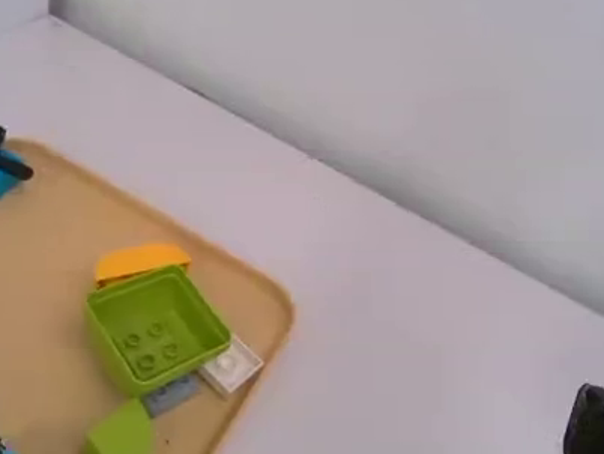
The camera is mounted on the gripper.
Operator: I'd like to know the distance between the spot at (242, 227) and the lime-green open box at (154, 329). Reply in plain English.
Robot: Looks like 0.144 m.
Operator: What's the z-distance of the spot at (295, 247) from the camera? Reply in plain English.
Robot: Looks like 0.472 m.
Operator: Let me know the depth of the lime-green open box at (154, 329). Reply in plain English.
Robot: Depth: 0.345 m.
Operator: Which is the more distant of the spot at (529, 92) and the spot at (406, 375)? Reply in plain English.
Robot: The spot at (529, 92) is more distant.
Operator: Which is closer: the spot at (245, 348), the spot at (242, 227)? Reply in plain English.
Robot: the spot at (245, 348)
